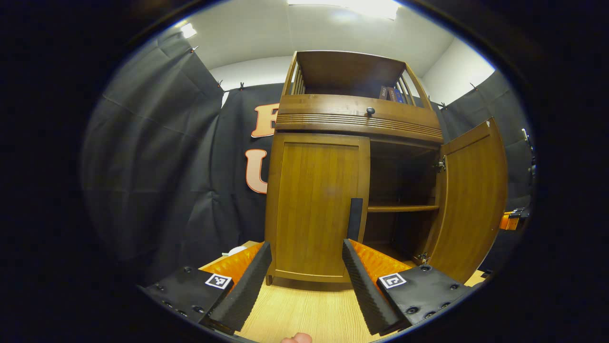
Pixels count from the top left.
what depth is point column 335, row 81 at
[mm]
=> Estimated at 776 millimeters.
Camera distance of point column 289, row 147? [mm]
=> Approximately 434 millimeters.
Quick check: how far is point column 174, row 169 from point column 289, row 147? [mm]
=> Around 728 millimeters.
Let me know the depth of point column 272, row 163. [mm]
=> It's 432 millimeters away.
